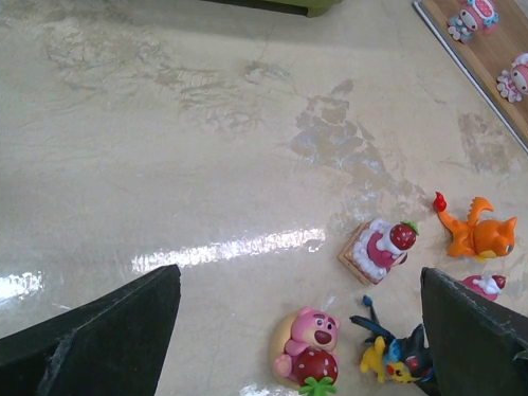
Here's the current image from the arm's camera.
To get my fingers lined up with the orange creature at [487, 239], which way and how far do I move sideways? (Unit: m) right 0.170 m
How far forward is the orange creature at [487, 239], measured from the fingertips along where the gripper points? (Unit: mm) 160 mm
